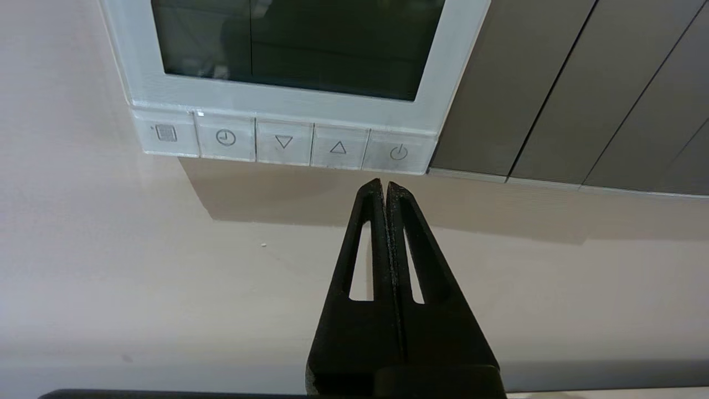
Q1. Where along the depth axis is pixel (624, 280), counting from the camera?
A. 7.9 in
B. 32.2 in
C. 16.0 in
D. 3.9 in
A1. A

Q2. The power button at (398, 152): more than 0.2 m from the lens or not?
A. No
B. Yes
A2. A

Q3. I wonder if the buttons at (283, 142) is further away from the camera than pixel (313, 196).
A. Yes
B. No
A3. B

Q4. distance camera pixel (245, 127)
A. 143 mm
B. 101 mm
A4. B

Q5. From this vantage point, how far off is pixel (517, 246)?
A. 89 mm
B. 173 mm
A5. B

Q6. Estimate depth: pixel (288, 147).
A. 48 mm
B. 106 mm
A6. B

